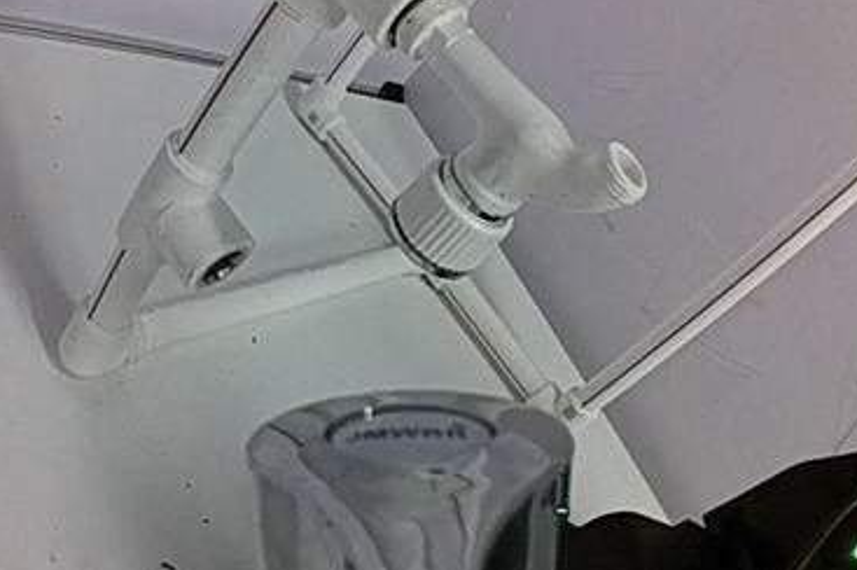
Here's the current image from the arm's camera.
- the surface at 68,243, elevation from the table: 0.0 cm
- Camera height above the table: 37.6 cm
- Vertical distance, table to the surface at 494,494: 33.5 cm
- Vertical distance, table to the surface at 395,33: 28.4 cm
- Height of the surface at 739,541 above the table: 24.3 cm
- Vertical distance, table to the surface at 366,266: 1.8 cm
